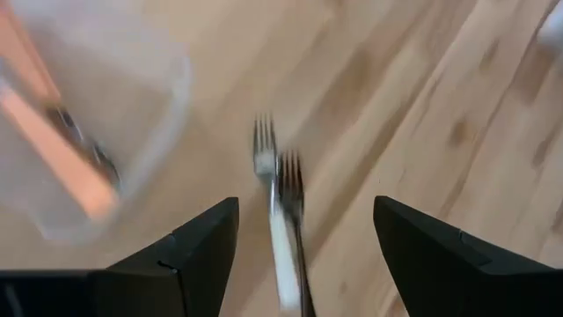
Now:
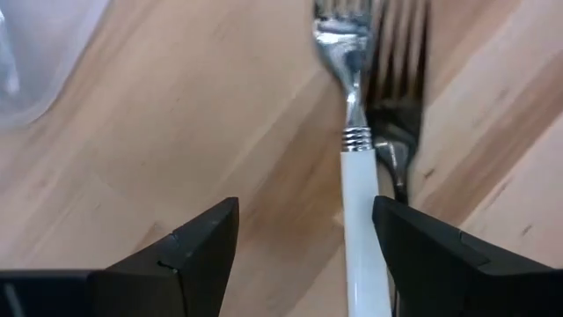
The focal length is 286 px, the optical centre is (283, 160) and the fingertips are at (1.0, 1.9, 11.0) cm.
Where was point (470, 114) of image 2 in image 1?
[323, 194]
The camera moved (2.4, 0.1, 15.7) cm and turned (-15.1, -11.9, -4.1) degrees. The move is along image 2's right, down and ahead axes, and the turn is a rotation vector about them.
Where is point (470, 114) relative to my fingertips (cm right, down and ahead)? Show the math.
In image 1: (323, 194)
Lens distortion: small
Corrected for the turn = (323, 194) rotated by (15.1, 11.9, 4.1) degrees = (387, 123)
Shift in x = 387 − 470 = -83 px
Pixels from centre = 387 − 283 = 104 px
Depth = (focal length × move right − pixels from centre × move ahead) ÷ shift = (286 × 2.4 − 104 × 15.7) ÷ (-83) = (686.4 − 1632.8) ÷ (-83) = -946.4 ÷ (-83) = 11.4 cm
Right of the camera = (x − centre x) × depth ÷ focal length = (470 − 283) × 11.4 ÷ 286 = 7.5 cm
Down from the camera = (y − centre y) × depth ÷ focal length = (114 − 160) × 11.4 ÷ 286 = -1.8 cm
From the fingertips = (right, down, depth) − fingertips = (7.5, -1.8, 11.4) − (1.0, 1.9, 11.0) = (6.5, -3.7, 0.4) cm
Is that point where the fingertips would close? no
